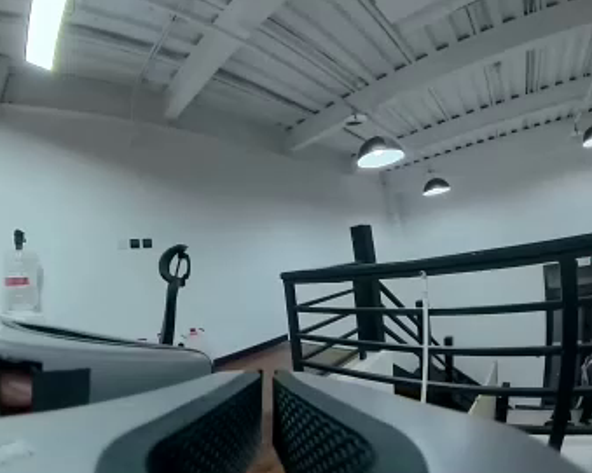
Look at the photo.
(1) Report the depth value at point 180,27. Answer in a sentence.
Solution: The camera is 5.7ft from point 180,27.
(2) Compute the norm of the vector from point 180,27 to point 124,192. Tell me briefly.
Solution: Roughly 5.1ft.
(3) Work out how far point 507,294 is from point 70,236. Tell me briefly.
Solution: About 23.1ft, straight-line.
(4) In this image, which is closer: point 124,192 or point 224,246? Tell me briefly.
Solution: Point 124,192.
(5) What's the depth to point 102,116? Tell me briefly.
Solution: Approximately 6.6ft.
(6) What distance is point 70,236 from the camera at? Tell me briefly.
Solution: About 5.9ft.
